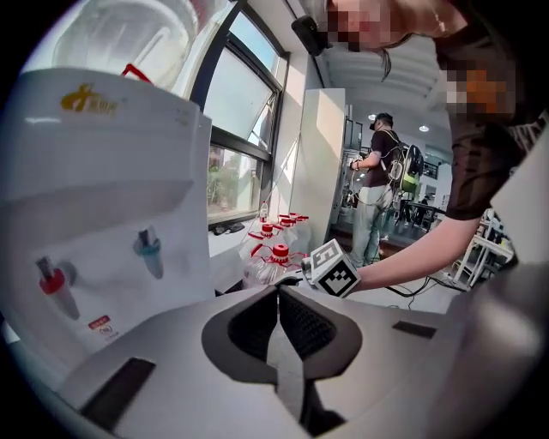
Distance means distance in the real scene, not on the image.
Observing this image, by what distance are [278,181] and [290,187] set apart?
156 mm

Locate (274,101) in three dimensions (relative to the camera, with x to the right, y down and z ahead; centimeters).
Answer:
(-3.4, -133.2, 112.5)

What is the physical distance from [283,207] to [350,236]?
131.6cm

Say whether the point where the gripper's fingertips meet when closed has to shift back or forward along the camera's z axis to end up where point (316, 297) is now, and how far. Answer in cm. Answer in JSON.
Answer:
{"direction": "back", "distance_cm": 2.8}

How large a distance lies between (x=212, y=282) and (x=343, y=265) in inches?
9.41

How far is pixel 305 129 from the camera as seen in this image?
113.0 centimetres

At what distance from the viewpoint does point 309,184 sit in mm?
1227

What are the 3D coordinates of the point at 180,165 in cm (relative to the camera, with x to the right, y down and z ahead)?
(-11.6, -6.8, 12.7)

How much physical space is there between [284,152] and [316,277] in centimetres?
136.9

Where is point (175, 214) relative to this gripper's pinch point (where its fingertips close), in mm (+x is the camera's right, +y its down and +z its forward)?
(-139, -63, 32)

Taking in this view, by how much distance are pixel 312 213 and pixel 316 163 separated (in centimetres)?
49.7

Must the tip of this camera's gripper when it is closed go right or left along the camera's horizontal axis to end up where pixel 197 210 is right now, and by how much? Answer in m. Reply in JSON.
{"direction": "left", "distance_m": 0.124}

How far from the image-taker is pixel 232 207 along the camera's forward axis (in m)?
1.20

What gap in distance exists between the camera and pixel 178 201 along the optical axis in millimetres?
142

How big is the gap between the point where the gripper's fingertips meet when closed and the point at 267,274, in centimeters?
41.1

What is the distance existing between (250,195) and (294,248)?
799 mm

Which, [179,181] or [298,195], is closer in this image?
[179,181]

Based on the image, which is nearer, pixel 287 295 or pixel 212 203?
pixel 287 295

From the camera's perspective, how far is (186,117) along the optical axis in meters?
0.11

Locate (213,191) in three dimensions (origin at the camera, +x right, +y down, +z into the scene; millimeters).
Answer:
(-507, -243, 955)

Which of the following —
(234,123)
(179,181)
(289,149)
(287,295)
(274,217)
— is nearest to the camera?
(287,295)

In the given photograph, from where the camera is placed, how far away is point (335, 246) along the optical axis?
0.22 metres

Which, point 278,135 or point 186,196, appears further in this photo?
point 278,135

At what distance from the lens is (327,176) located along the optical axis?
112.8 cm

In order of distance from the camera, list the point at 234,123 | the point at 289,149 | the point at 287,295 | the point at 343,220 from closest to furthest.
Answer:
the point at 287,295 → the point at 234,123 → the point at 289,149 → the point at 343,220

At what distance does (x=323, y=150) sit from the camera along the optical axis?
3.595 feet

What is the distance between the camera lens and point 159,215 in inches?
4.84
